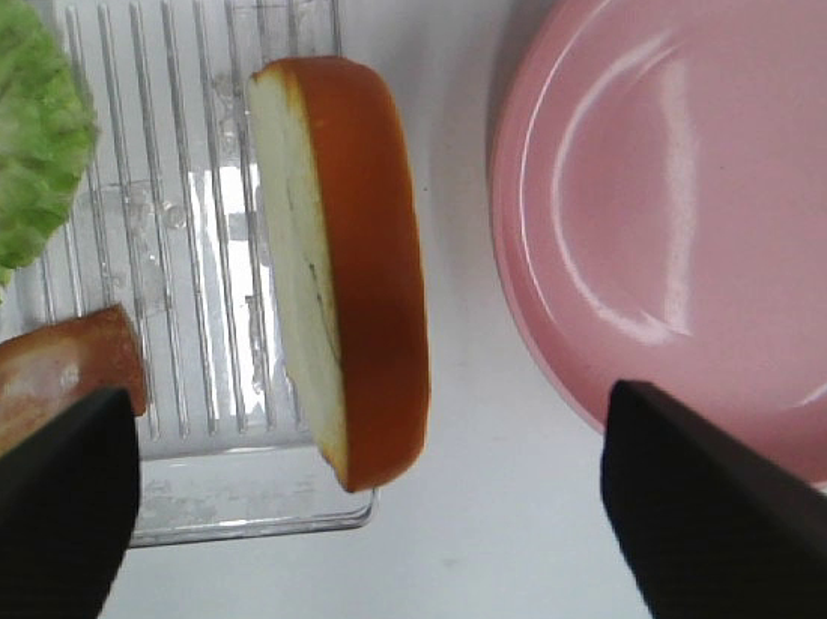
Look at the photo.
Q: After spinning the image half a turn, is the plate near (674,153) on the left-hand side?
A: yes
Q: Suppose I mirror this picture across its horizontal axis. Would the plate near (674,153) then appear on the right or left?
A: right
